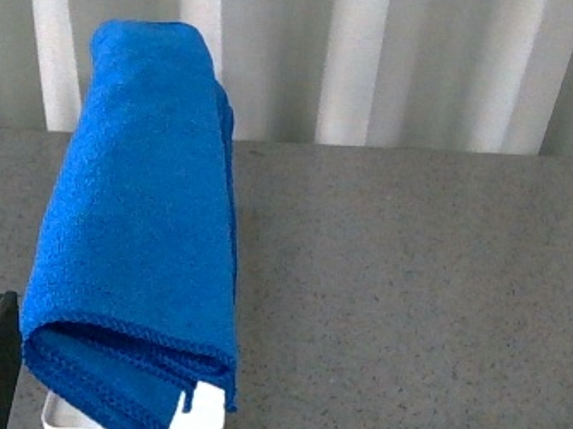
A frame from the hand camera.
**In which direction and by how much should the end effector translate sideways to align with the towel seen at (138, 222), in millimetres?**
About 52 mm to the left.

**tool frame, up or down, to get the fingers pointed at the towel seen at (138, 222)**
You'd move down.

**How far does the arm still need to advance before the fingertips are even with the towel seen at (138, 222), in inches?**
7.6 in in the pointing direction.

